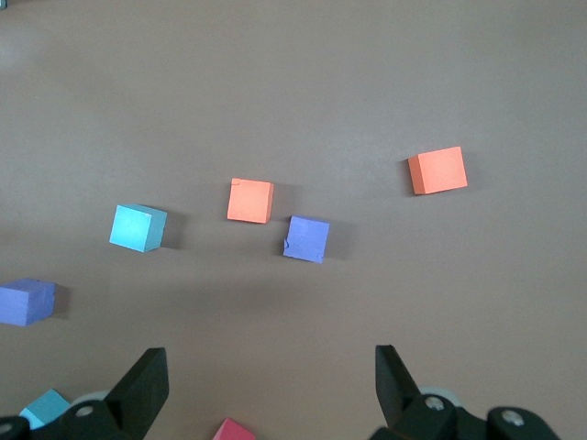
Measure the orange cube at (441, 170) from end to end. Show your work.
Physical span ≈ 7.6 cm
Endpoints: (411, 176), (463, 166)
Span in pixels = √((463 − 411)² + (176 − 166)²) = 53 px
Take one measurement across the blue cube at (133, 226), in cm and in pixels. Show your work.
Physical span ≈ 7.7 cm
Endpoints: (114, 222), (163, 234)
Span in pixels = √((163 − 114)² + (234 − 222)²) = 50 px
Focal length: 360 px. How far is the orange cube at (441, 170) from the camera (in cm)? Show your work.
Depth = focal length × physical span ÷ span in pixels = 360 × 7.6 ÷ 53 = 51.6 cm
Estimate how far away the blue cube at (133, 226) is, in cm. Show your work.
Depth = focal length × physical span ÷ span in pixels = 360 × 7.7 ÷ 50 = 55.4 cm
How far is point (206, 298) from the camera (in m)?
0.612
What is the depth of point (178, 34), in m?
0.583
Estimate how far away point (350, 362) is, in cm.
60.3
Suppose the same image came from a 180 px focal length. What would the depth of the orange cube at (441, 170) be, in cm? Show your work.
Depth = focal length × physical span ÷ span in pixels = 180 × 7.6 ÷ 53 = 25.8 cm
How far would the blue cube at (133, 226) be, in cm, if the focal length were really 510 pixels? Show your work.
Depth = focal length × physical span ÷ span in pixels = 510 × 7.7 ÷ 50 = 78.5 cm
